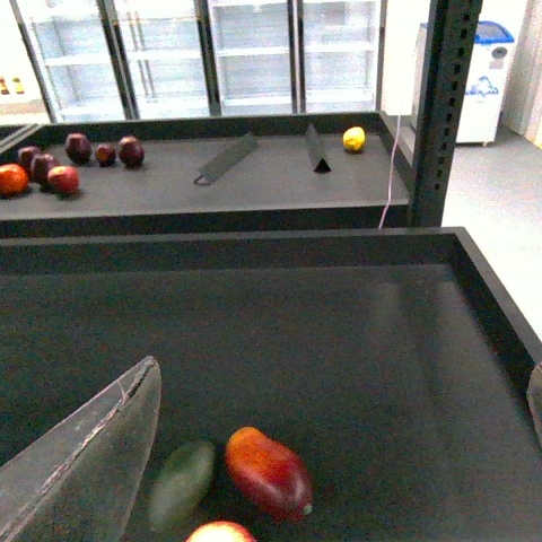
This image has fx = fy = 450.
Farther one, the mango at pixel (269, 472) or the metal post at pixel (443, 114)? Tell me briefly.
Looks like the metal post.
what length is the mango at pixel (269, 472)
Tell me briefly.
It's 11.6 centimeters long.
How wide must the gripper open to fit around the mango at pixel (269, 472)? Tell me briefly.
I'd estimate 6.3 centimeters.
